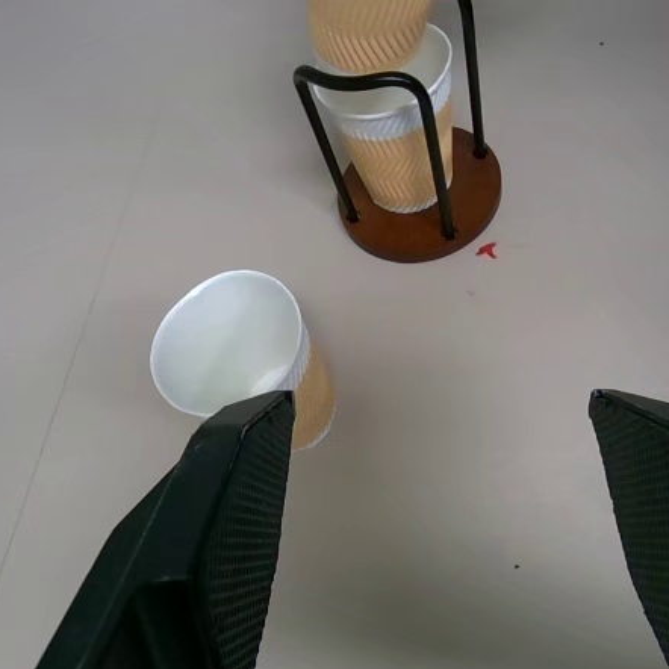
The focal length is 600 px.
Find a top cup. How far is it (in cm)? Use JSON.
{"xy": [359, 37], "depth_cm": 26.2}
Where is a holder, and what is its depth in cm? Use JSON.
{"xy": [400, 238], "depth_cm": 36.5}
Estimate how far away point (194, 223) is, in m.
0.412
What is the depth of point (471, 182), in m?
0.373
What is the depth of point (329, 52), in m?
0.275
